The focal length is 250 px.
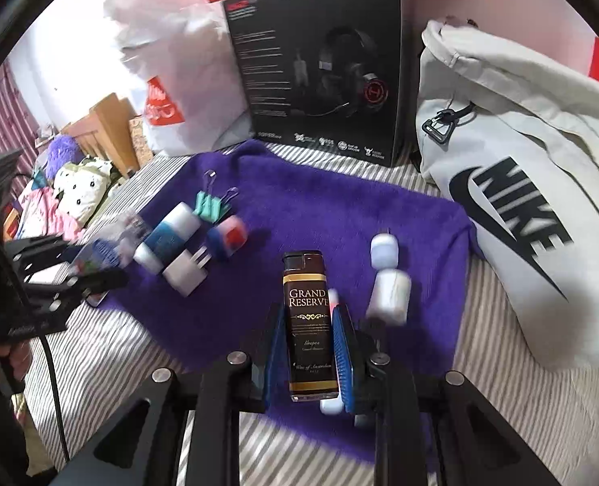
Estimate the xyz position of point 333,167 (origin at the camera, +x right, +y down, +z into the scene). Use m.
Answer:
(0.042, -0.094, 0.299)

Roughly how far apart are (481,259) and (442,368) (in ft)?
0.433

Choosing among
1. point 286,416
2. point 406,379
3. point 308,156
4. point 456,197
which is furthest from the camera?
point 308,156

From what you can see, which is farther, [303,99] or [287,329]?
[303,99]

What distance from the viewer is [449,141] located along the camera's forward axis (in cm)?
18.9

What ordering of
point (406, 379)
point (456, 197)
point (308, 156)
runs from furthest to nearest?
point (308, 156)
point (456, 197)
point (406, 379)

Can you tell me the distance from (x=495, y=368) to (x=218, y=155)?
1.207 ft

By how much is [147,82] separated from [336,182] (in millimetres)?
280

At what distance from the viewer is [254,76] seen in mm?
268

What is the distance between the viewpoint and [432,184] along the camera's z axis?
0.850ft

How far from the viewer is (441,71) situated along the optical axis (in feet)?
0.493

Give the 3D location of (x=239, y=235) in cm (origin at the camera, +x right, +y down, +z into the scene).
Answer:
(-5.4, -0.6, 22.1)

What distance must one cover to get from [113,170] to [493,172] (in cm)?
130.5

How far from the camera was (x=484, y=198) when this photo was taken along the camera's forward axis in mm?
159

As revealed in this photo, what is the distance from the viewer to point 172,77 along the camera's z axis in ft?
0.751

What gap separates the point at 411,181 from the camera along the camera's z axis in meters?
0.268

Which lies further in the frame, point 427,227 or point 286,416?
point 427,227

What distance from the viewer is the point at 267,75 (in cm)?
26.0

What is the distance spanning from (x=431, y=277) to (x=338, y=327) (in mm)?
115

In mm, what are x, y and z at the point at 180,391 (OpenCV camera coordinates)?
(-40, 49, 65)

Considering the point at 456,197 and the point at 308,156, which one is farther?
the point at 308,156

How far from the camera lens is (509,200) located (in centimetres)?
13.5

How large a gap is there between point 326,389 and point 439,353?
8.4 cm
